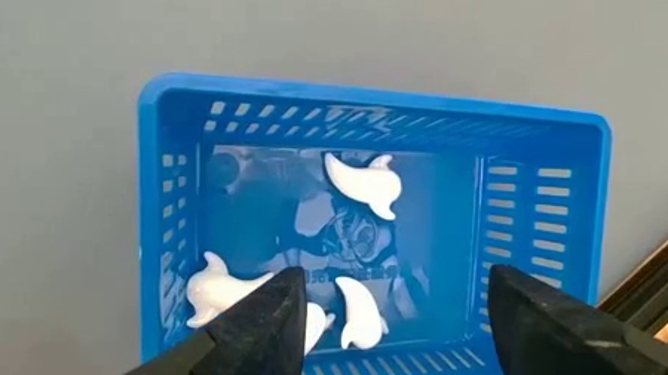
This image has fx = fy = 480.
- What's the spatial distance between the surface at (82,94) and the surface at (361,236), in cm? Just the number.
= 11.4
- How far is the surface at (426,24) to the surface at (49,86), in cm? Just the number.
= 14.4
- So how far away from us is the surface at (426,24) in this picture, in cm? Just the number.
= 20.6
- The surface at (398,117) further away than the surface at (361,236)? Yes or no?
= no
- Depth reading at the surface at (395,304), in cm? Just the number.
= 20.6
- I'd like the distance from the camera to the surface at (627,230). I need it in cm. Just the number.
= 24.7
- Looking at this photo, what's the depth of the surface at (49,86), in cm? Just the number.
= 16.4
